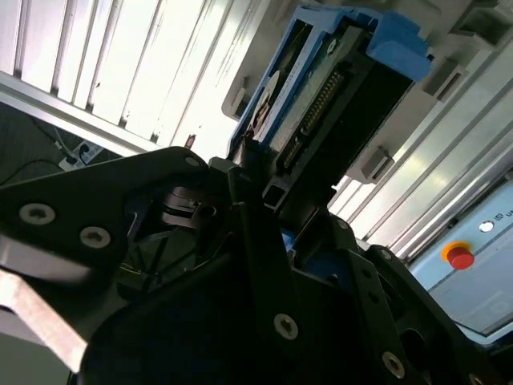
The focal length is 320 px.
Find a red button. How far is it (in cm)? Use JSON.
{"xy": [460, 258], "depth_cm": 40.4}
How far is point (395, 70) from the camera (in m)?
0.10
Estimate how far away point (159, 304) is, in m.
0.07
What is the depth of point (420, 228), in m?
0.45
